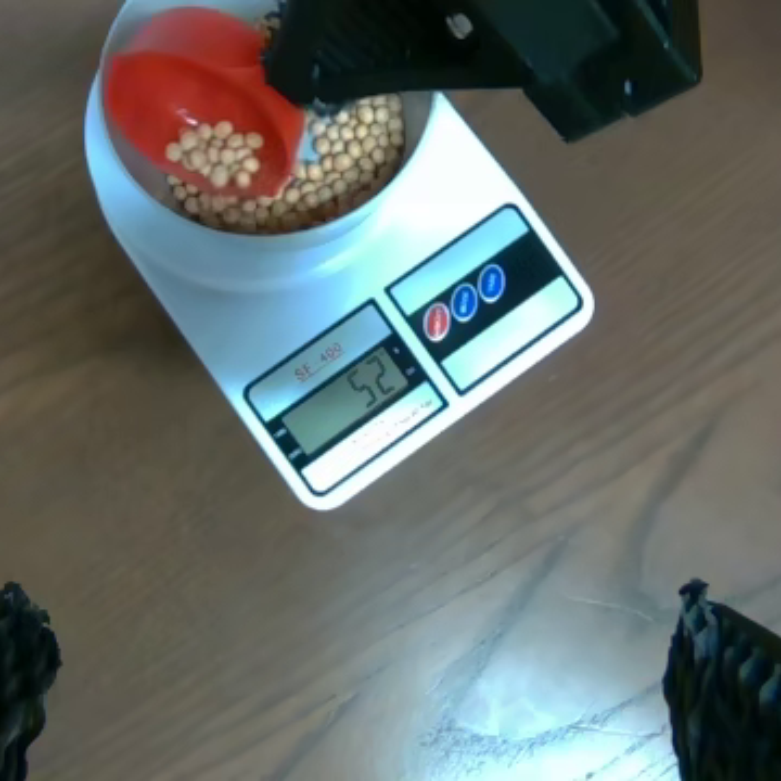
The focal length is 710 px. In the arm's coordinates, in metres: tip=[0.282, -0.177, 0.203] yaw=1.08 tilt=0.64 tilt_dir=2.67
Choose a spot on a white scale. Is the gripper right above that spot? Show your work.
White scale: at (536, 346)
Where the gripper would land: (369, 558)
Gap right in the image ≈ 0.071 m
Gap up in the image ≈ 0.089 m
Image right, in the arm's axes = (cos(yaw), sin(yaw)) = (cos(1.08), sin(1.08)) = (0.471, 0.882)
Image up, in the arm's axes = (-sin(yaw), cos(yaw)) = (-0.882, 0.471)
Move = gap right · image right + gap up · image up = 0.071 · (0.471, 0.882) + 0.089 · (-0.882, 0.471) = (-0.045, 0.105) m
New position = tip + move = (0.282, -0.177) + (-0.045, 0.105) = (0.237, -0.072) m
Length of the move = √((-0.045)² + 0.105²) = 0.114 m
Lined up (within 0.02 m)? 0.114 ≥ 0.02, so no
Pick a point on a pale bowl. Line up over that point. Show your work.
Pale bowl: at (135, 207)
Where the gripper would land: (369, 558)
Gap right in the image ≈ -0.083 m
Gap up in the image ≈ 0.124 m
Image right, in the arm's axes = (cos(yaw), sin(yaw)) = (cos(1.08), sin(1.08)) = (0.471, 0.882)
Image up, in the arm's axes = (-sin(yaw), cos(yaw)) = (-0.882, 0.471)
Move = gap right · image right + gap up · image up = -0.083 · (0.471, 0.882) + 0.124 · (-0.882, 0.471) = (-0.148, -0.015) m
New position = tip + move = (0.282, -0.177) + (-0.148, -0.015) = (0.134, -0.192) m
Length of the move = √((-0.148)² + (-0.015)²) = 0.149 m
Already lined up (within 0.02 m)? 0.149 ≥ 0.02, so no
